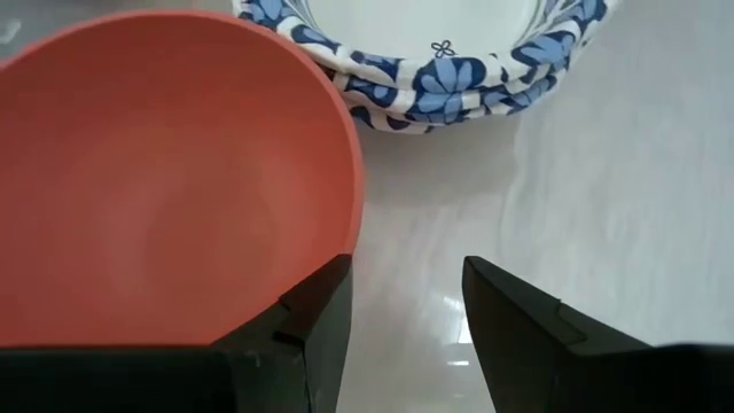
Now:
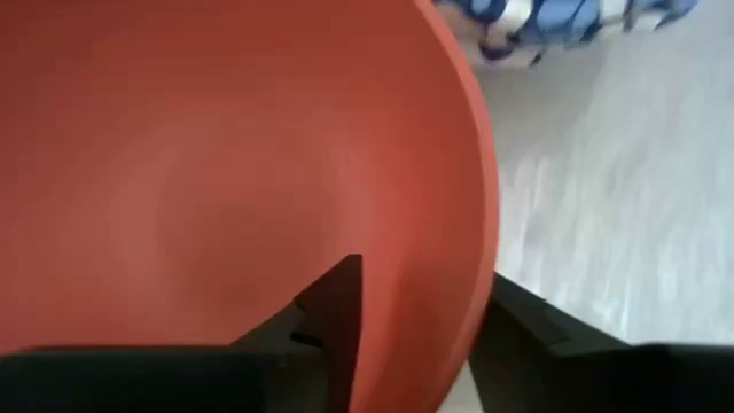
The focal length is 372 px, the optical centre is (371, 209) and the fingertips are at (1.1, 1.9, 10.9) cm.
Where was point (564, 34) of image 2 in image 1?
[443, 116]
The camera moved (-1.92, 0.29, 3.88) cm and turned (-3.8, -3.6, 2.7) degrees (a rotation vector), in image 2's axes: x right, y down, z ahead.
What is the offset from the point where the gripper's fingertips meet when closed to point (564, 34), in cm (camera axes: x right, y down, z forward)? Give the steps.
In image 1: (443, 116)
Lens distortion: small
Corrected for the turn = (443, 116) rotated by (3.8, 3.6, -2.7) degrees = (464, 84)
Shift in x = 464 − 564 = -100 px
Pixels from centre = 464 − 371 = 93 px
Depth = (focal length × move right − pixels from centre × move ahead) / shift = (372 × (-1.92) − 93 × 3.88) / (-100) = (-714.24 − 360.84) / (-100) = -1075.08 / (-100) = 10.8 cm
Right of the camera = (x − centre x) × depth / focal length = (564 − 371) × 10.8 / 372 = 5.6 cm
Down from the camera = (y − centre y) × depth / focal length = (34 − 209) × 10.8 / 372 = -5.1 cm
From the fingertips = (right, down, depth) − fingertips = (5.6, -5.1, 10.8) − (1.1, 1.9, 10.9) = (4.5, -7.0, -0.1) cm
Between the fingers? no
